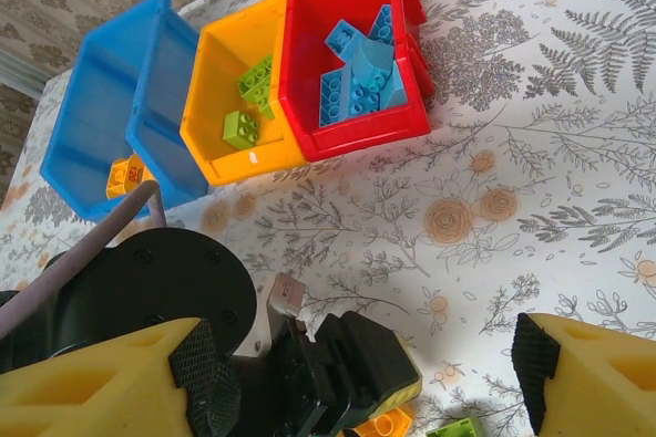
- In this picture, the small lime-green studded plastic brick at (239,126) is left of the gripper or right?
- left
- How far forward is the small lime-green studded plastic brick at (239,126), measured from the fingertips along where the gripper points? Report lengths in millimeters.
- approximately 372 mm
